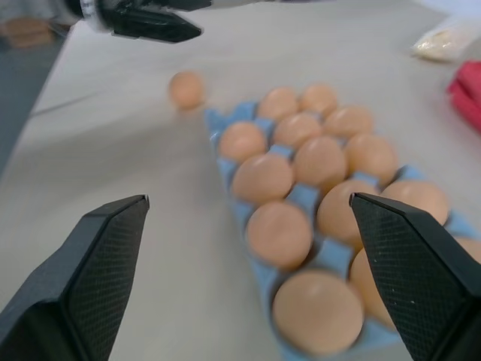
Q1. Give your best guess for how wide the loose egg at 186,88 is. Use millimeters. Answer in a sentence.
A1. The physical width of the loose egg at 186,88 comes out to 46 millimeters.

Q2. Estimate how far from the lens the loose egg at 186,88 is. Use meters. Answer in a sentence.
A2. The loose egg at 186,88 lies at roughly 0.341 meters from the camera.

